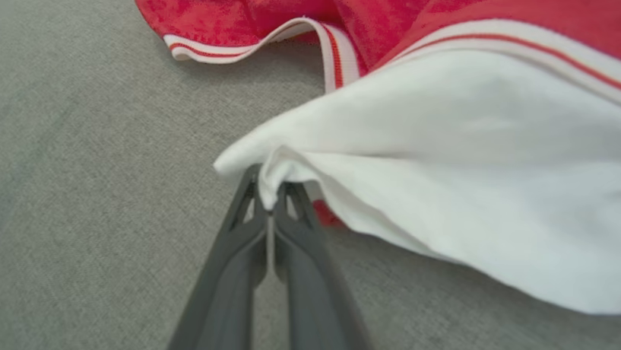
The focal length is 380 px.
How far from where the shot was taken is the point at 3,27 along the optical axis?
256 millimetres

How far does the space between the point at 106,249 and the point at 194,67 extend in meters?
0.104

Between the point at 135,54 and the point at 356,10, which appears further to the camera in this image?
the point at 135,54

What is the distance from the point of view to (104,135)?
0.180 metres

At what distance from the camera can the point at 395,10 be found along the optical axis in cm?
14.9

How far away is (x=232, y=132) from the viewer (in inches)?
6.63

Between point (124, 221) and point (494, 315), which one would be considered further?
point (124, 221)

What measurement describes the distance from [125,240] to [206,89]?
8.3 centimetres

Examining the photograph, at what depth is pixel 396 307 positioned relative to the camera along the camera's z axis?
0.414ft

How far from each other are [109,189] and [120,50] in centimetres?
10.0

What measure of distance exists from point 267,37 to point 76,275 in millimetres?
133

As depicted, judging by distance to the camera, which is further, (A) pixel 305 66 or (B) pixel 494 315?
(A) pixel 305 66

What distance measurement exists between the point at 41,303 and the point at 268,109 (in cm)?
12.8

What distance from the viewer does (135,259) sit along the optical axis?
0.145 metres

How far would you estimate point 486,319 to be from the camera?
0.401 feet

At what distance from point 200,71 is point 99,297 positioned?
0.119 m

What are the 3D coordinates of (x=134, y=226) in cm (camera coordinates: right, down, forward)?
(-7.4, 2.2, 15.2)

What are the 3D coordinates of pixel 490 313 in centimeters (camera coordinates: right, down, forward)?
(5.3, 4.1, 12.3)

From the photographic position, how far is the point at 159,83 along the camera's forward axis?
0.192 m

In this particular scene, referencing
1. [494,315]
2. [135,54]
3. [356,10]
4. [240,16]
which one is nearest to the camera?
[494,315]

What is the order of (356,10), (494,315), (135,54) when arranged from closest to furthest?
(494,315) → (356,10) → (135,54)

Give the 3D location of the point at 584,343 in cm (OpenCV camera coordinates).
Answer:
(7.6, 4.7, 11.7)

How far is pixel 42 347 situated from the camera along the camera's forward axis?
13.7 centimetres
